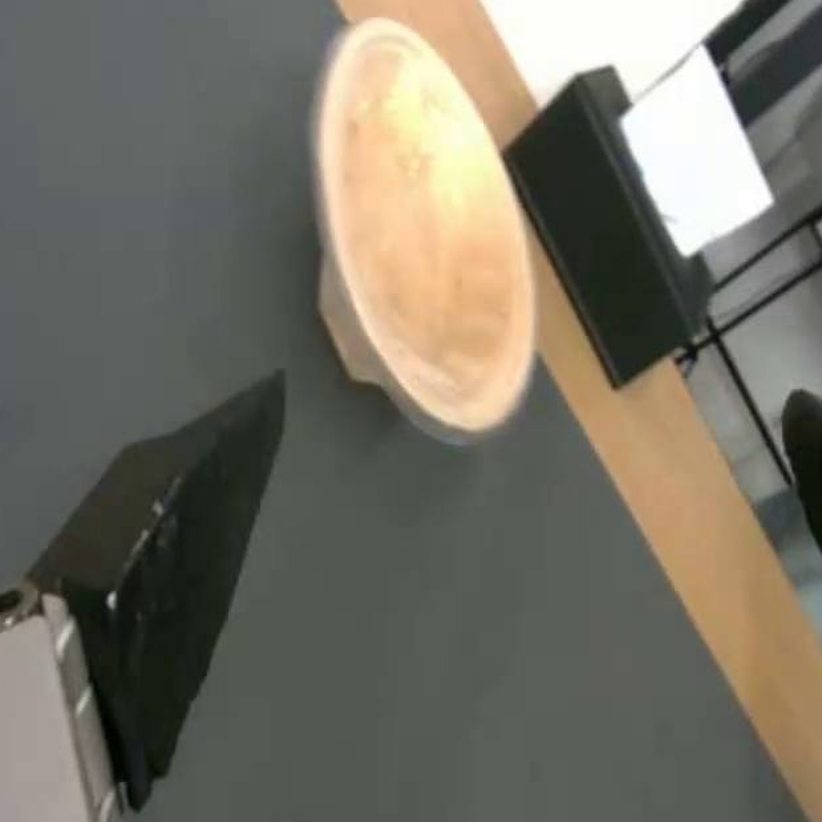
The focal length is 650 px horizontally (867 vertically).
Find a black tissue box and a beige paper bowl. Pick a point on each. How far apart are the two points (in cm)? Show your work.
Black tissue box: pixel (603, 231), depth ≈ 56.4 cm
Beige paper bowl: pixel (430, 231), depth ≈ 40.2 cm
Offset in the image plane ≈ 14.1 cm
Depth offset = 56.4 − 40.2 = 16.2 cm
Total distance = √(offset in the image plane² + depth offset²) = √(14.1² + 16.2²) = 21.5 cm
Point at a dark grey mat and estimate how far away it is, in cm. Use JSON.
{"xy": [45, 199], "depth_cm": 26.2}
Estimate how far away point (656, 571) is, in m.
0.550
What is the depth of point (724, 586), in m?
0.650
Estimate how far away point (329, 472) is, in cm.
32.7
